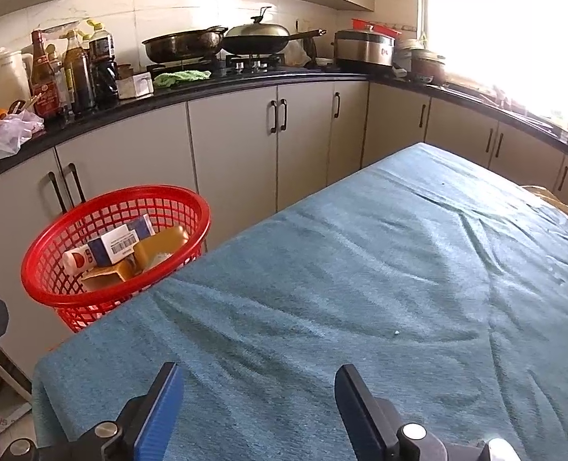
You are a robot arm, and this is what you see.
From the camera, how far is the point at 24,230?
0.563 m.

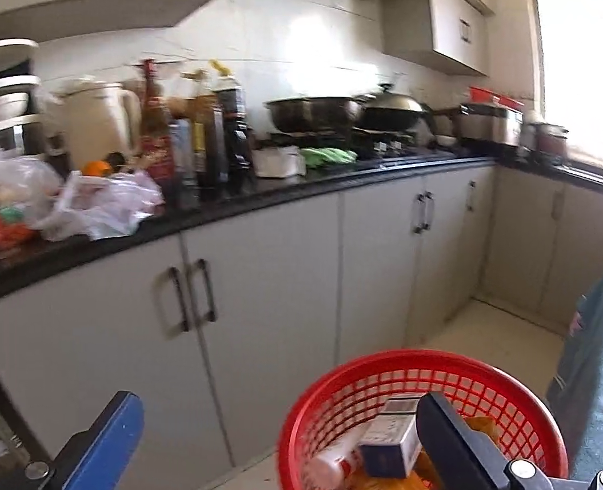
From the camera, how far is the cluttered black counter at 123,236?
0.495 m.

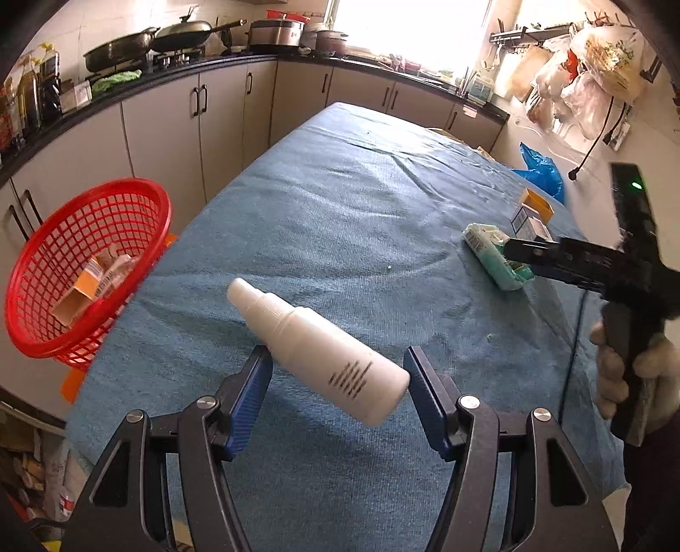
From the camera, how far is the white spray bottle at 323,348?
0.099 m.

